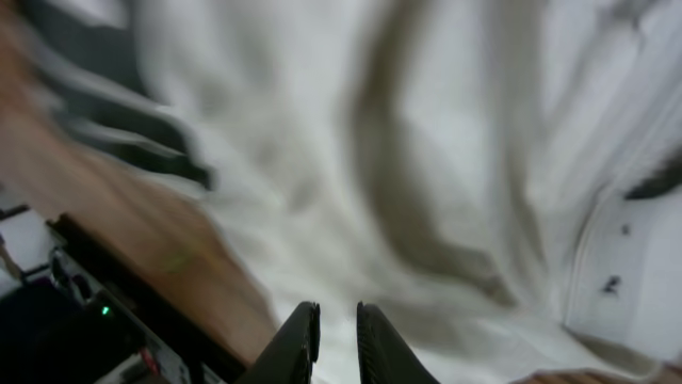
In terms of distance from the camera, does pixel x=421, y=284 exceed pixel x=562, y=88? Yes.
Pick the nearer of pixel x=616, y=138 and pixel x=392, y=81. Pixel x=616, y=138, I think.
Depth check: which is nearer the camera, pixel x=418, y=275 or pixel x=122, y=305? Closer: pixel x=418, y=275
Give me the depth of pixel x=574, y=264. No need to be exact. It's roughly 0.10 m from the lens.
